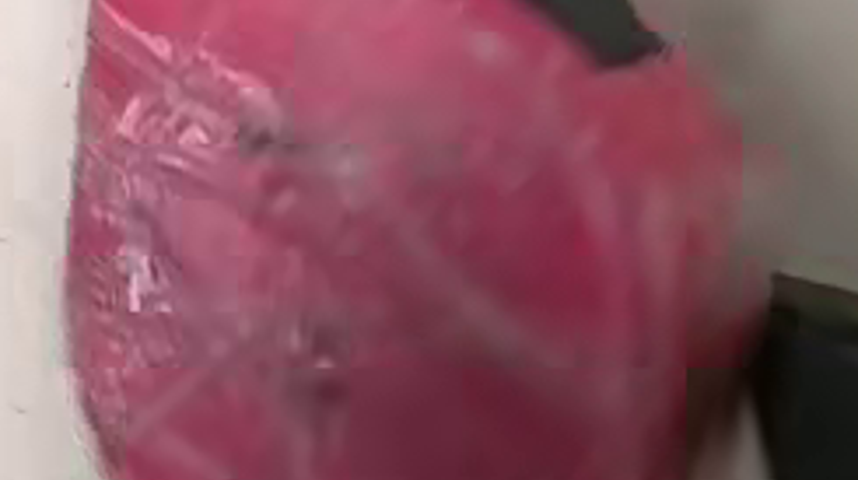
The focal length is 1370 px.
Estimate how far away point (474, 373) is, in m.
0.085
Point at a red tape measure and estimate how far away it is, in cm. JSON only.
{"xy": [393, 275], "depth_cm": 8.7}
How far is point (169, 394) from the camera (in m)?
0.100
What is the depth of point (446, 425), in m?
0.087
